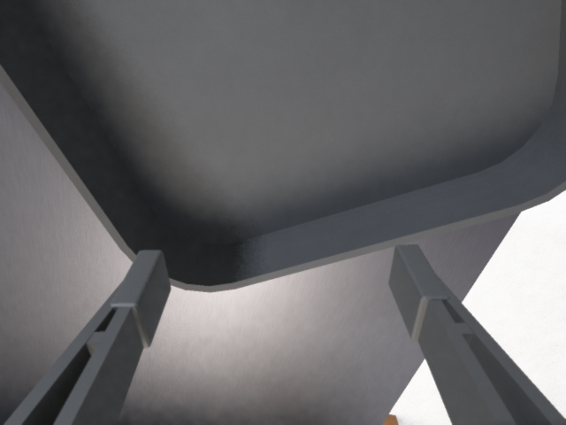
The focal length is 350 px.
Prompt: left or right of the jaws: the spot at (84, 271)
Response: left

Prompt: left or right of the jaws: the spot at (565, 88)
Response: right

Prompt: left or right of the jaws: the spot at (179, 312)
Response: left

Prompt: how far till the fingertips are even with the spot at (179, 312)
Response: 14.8 centimetres

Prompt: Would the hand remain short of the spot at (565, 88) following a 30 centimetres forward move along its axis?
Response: nope

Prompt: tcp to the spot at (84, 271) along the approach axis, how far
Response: 14.9 centimetres

